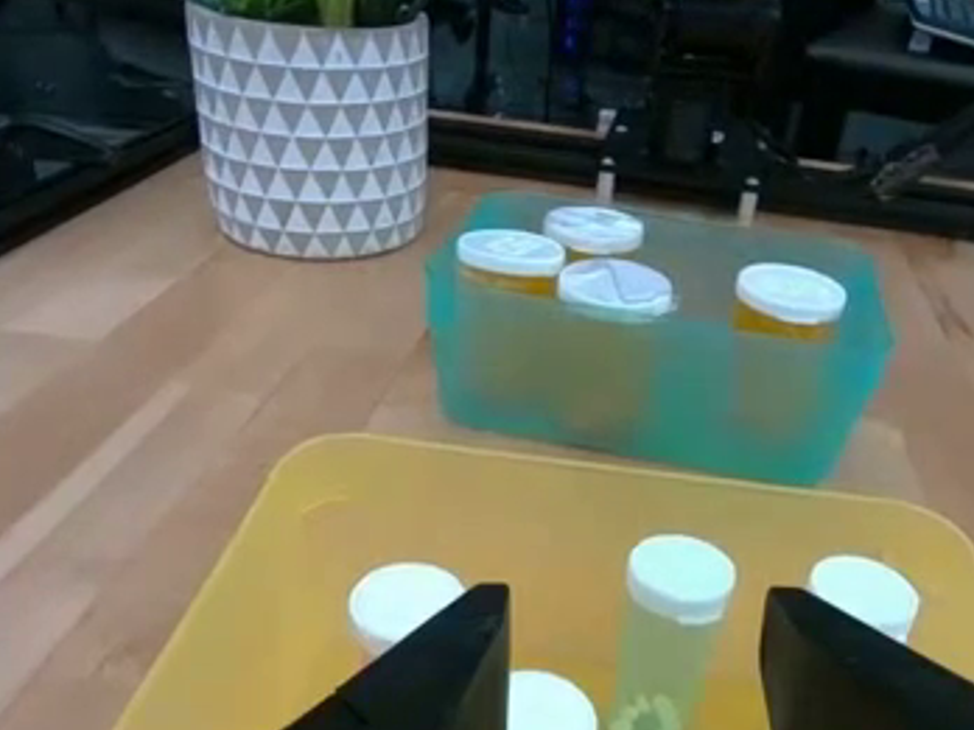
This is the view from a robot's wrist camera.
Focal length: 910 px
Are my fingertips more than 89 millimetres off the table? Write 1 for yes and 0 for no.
1
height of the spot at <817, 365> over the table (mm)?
57
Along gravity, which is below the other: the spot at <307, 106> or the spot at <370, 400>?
spot at <370, 400>
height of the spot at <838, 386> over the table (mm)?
49
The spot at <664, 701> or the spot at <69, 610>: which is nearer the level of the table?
spot at <69, 610>
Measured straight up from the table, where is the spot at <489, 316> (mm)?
56
